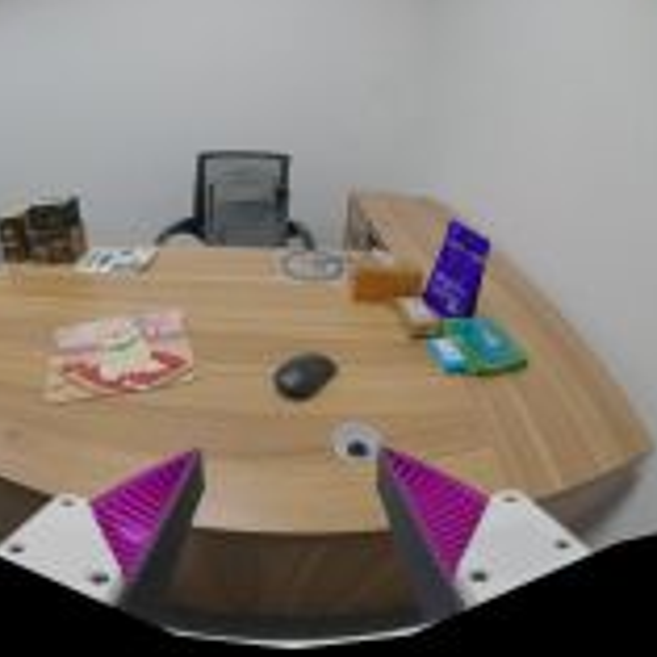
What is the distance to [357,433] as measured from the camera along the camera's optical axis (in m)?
0.485

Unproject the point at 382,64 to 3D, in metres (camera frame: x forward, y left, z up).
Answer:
(1.579, -0.331, 1.406)

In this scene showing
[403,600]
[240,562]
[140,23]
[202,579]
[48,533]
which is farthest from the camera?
[140,23]

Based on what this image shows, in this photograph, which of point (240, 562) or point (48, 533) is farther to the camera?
point (240, 562)

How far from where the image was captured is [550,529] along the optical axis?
78 millimetres

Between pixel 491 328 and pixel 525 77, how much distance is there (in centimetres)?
95.6

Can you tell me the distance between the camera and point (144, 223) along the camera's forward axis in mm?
1924

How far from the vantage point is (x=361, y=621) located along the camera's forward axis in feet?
2.775

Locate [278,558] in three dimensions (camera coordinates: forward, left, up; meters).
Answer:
(0.422, 0.060, -0.313)

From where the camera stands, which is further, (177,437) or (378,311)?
(378,311)

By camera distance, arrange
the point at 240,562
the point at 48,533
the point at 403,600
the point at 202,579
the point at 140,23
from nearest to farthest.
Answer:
the point at 48,533
the point at 240,562
the point at 202,579
the point at 403,600
the point at 140,23

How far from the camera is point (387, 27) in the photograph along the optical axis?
4.743 ft

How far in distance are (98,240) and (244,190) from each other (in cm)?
120.6

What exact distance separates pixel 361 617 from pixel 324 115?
7.239ft

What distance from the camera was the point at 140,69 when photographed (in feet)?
4.580

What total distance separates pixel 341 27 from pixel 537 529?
2.121 m

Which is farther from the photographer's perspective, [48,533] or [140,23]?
[140,23]

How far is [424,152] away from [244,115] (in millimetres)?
1010

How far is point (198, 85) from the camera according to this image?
153.0 centimetres

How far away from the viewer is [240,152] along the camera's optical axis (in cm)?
148.3

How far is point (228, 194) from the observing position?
1413mm

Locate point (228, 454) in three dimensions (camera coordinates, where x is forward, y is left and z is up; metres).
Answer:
(0.432, 0.124, -0.160)

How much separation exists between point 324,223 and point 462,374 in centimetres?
163.3
